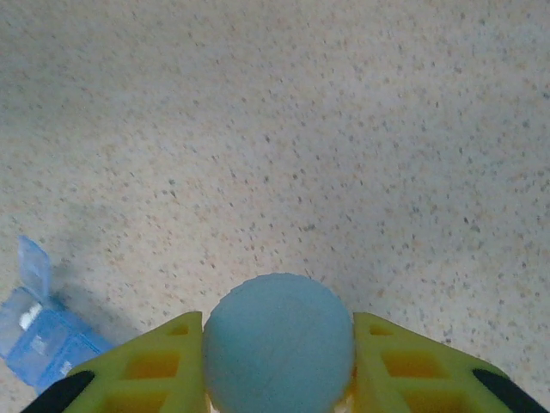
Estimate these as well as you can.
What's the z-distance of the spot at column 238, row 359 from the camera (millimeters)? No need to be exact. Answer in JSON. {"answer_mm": 68}
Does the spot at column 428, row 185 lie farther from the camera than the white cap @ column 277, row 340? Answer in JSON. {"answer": true}
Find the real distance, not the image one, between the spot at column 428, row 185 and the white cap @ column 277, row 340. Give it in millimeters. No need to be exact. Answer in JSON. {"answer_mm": 179}
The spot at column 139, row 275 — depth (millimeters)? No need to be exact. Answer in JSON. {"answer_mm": 232}
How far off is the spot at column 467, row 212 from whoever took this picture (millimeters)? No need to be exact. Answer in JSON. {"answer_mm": 208}
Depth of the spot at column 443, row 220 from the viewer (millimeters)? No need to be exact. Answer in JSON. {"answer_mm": 209}
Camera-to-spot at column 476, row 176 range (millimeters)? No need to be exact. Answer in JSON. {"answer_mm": 214}
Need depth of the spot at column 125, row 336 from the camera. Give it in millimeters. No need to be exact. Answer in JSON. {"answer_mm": 220}
